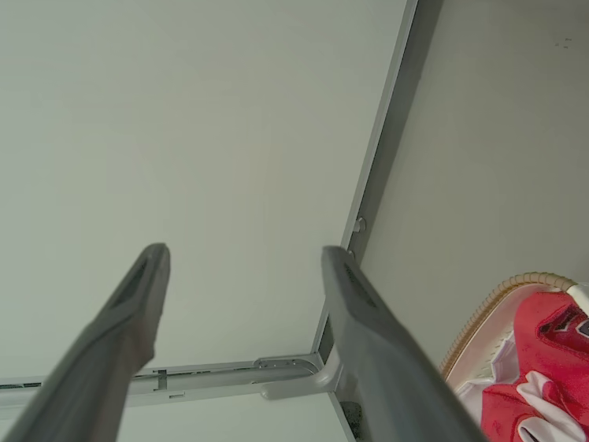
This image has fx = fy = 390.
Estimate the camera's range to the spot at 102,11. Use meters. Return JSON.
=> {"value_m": 0.541}
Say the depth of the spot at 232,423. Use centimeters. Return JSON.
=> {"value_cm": 82.7}
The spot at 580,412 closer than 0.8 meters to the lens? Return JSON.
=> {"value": true}
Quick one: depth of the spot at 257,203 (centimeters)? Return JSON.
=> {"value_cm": 78.5}
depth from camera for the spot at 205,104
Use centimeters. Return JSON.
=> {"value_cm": 65.5}
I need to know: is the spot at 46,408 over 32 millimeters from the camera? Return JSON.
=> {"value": true}
